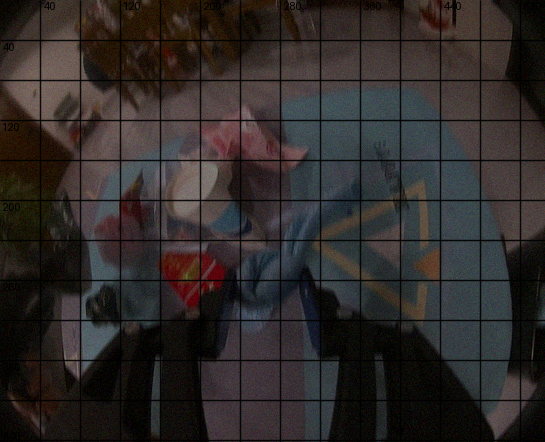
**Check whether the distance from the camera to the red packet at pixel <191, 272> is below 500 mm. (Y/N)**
Y

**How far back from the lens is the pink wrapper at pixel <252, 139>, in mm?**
198 mm

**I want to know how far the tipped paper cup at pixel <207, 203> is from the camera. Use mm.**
148 mm

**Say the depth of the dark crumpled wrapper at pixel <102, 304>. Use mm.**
188 mm

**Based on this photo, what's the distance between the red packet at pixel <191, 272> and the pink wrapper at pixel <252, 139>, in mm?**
147 mm

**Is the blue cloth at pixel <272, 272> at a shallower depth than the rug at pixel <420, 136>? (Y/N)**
Y

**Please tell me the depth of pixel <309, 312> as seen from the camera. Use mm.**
89 mm

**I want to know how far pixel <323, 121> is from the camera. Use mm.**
252 mm

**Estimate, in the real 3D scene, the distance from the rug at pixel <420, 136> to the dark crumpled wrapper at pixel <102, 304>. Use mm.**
463 mm

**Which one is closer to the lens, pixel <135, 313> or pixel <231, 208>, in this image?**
pixel <231, 208>

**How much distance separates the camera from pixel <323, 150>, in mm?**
233 mm

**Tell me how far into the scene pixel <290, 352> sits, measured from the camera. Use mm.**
161 mm

